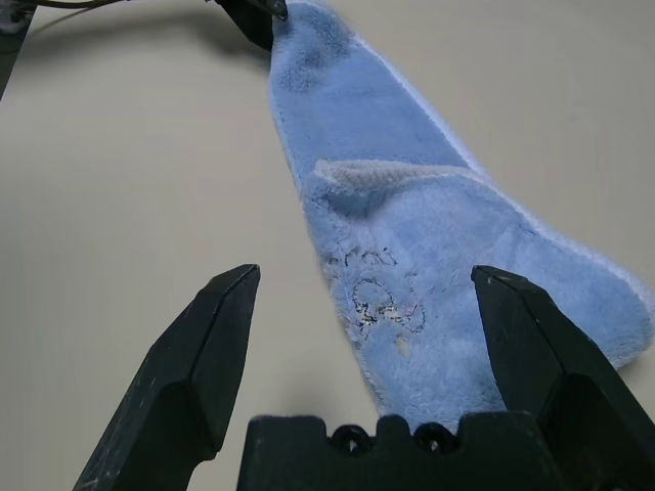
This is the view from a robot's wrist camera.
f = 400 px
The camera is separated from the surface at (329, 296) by 7.0 inches.
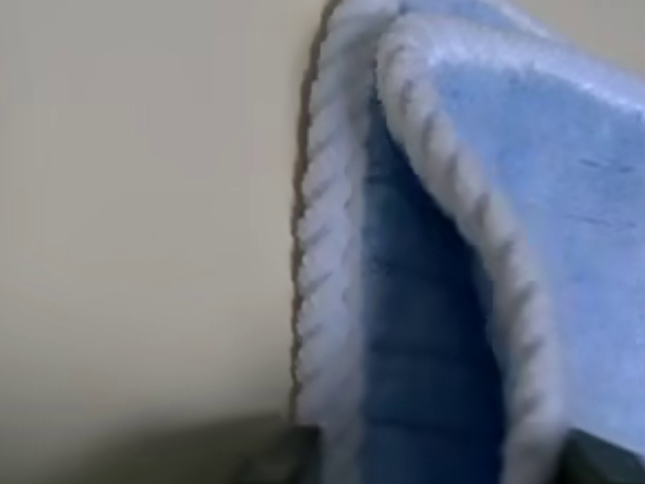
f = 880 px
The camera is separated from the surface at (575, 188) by 7.0 inches.
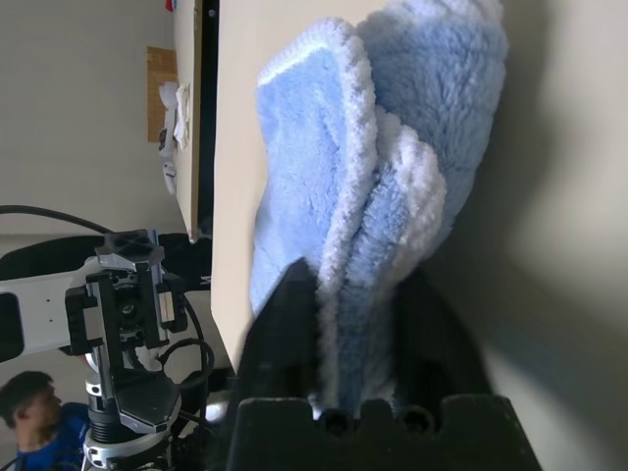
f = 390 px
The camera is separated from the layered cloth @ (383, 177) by 3.8 inches.
